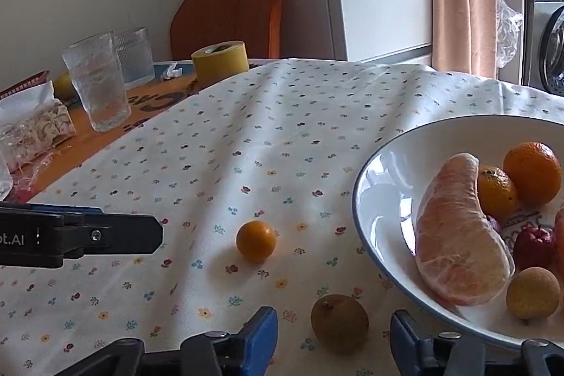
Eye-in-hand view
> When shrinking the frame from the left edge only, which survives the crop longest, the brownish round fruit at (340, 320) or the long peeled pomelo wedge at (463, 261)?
The long peeled pomelo wedge.
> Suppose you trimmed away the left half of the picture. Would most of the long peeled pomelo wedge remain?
Yes.
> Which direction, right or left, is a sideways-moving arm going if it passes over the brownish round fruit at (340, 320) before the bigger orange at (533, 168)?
Right.
